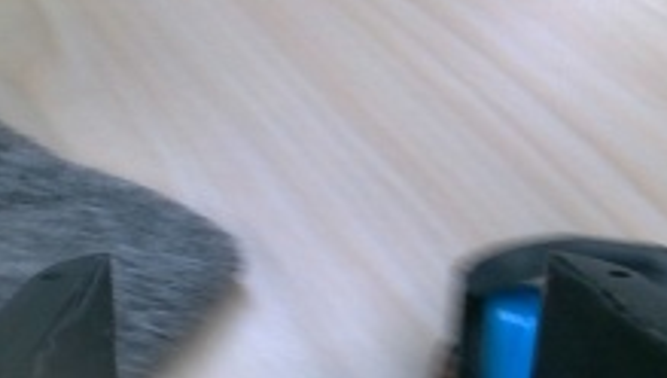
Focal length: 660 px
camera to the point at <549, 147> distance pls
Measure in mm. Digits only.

205

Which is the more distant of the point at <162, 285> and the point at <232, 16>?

point at <232, 16>

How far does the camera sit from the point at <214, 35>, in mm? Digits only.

230

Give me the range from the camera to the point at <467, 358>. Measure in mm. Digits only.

136

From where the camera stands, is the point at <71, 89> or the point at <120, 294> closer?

point at <120, 294>

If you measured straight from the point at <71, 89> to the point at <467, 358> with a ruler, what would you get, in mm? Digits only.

152

